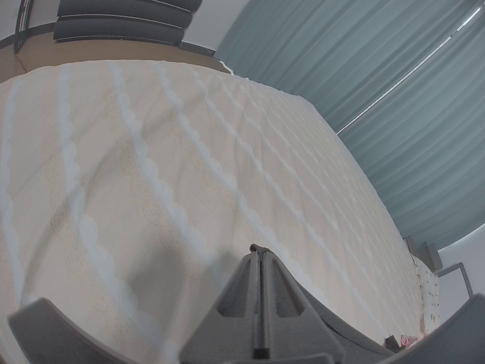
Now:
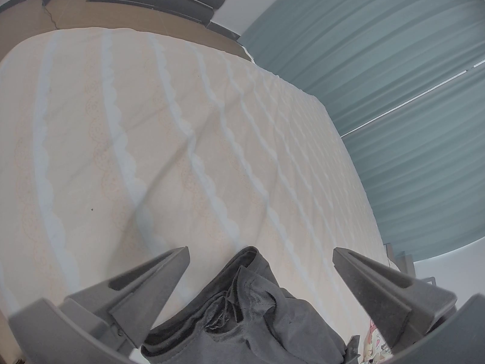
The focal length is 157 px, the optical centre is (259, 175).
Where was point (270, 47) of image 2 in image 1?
[247, 55]
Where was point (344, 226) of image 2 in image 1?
[357, 246]
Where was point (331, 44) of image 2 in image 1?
[308, 39]
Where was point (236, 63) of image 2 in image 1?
[180, 68]
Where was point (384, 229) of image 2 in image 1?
[400, 223]
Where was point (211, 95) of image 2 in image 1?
[128, 115]
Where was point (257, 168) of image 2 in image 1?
[197, 211]
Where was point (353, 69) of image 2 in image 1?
[335, 60]
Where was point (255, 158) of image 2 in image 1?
[194, 194]
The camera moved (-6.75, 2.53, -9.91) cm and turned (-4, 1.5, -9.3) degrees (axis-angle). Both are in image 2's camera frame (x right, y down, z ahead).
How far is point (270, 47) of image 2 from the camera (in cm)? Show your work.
Same point in image 1: (247, 55)
Lens distortion: too large to triangulate
Estimated depth ≈ 143.5 cm
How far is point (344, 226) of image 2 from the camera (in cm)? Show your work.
Same point in image 1: (357, 246)
Lens distortion: too large to triangulate
Estimated depth ≈ 44.8 cm
